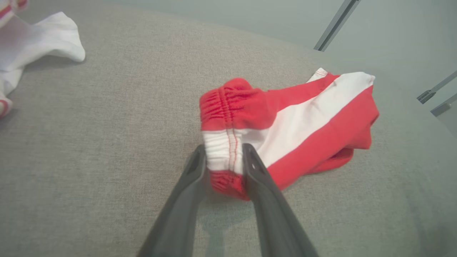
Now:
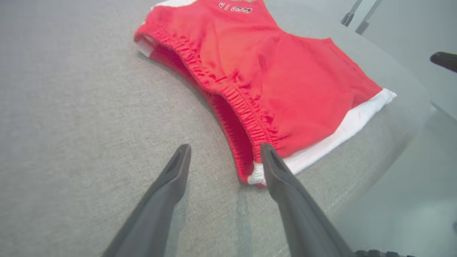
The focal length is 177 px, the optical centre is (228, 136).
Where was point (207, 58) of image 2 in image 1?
hidden
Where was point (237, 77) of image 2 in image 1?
hidden
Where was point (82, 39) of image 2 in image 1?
[202, 63]
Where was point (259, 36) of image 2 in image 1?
hidden
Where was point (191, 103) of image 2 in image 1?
hidden
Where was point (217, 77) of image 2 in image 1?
hidden
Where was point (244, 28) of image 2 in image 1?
hidden
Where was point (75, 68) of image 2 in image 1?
[195, 86]
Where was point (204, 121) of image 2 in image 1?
hidden
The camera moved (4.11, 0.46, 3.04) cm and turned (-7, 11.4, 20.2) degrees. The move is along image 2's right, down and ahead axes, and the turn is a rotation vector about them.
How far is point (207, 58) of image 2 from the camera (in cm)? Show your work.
Same point in image 1: hidden, so can't triangulate
Estimated depth: about 18.2 cm
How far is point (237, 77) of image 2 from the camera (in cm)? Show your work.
Same point in image 1: hidden, so can't triangulate
Estimated depth: about 17.0 cm
